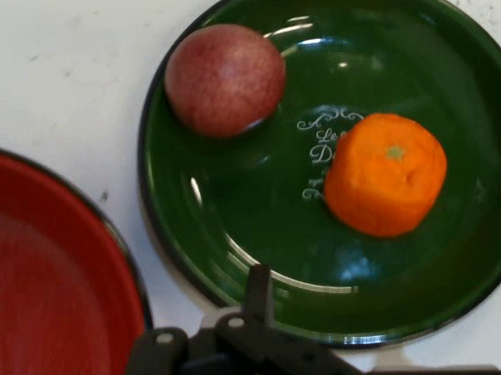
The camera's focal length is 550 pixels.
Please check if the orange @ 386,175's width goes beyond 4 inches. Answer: No.
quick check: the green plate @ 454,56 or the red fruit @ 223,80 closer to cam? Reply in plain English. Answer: The red fruit is nearer.
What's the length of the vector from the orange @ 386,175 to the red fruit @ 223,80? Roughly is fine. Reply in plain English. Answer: Looks like 4 inches.
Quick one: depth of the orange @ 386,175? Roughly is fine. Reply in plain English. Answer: Estimated at 11 inches.
